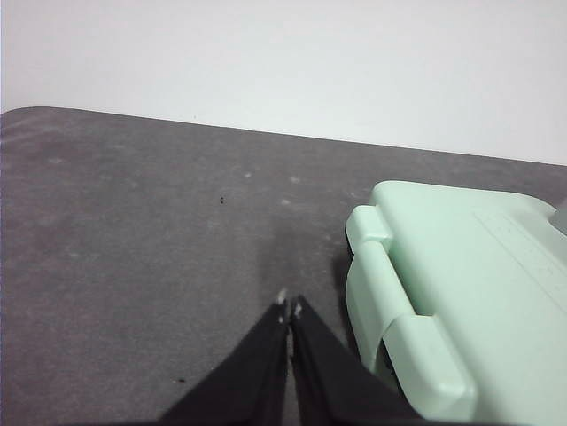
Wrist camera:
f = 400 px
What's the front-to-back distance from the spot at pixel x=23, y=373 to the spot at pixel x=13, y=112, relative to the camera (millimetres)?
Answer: Approximately 377 mm
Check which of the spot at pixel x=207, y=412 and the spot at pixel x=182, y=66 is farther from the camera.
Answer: The spot at pixel x=182, y=66
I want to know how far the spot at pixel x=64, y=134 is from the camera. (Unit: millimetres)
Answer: Approximately 570 mm
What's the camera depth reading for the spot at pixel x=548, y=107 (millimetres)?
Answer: Approximately 724 mm
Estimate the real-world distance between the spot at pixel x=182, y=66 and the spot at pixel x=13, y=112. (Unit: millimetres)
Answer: Approximately 264 mm
